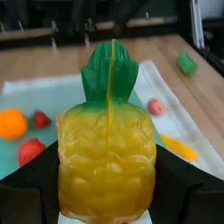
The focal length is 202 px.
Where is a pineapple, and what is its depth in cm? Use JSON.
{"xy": [107, 156], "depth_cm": 7.0}
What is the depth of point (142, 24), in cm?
69.2
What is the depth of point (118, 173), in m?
0.070
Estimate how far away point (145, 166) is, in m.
0.073
